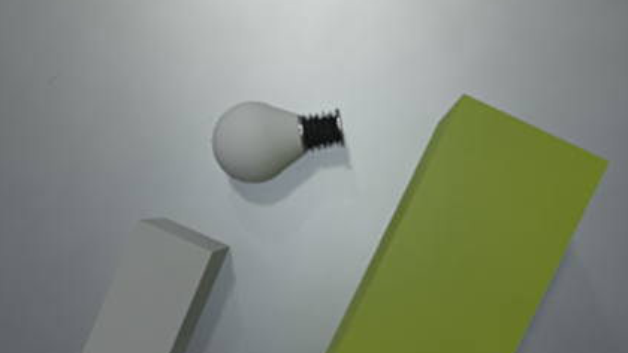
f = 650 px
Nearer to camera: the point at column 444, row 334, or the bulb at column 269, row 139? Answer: the point at column 444, row 334
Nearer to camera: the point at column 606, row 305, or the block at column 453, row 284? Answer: the block at column 453, row 284
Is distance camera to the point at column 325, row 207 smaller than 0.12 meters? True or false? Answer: false
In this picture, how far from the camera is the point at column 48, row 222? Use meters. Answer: 0.297 meters
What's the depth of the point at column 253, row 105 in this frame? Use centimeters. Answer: 26.4 centimeters
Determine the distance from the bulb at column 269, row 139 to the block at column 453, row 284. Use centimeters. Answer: 9.5 centimeters
